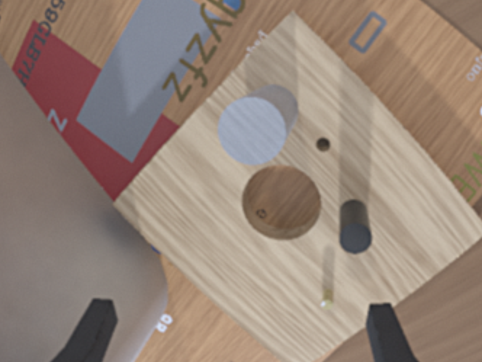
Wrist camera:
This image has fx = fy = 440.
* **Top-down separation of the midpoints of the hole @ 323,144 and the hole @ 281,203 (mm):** 35
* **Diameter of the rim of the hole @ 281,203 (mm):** 39
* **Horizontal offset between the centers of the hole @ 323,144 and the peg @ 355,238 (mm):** 36
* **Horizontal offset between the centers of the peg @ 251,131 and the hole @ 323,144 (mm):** 28
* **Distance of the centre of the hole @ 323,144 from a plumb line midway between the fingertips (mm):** 50
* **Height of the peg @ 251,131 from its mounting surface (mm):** 53
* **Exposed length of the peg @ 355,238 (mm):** 30
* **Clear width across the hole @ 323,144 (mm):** 7
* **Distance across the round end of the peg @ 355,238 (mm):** 14
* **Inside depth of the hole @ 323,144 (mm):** 11
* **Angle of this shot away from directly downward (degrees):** 21
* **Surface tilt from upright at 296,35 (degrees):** 90
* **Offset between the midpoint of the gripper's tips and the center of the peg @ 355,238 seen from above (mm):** 41
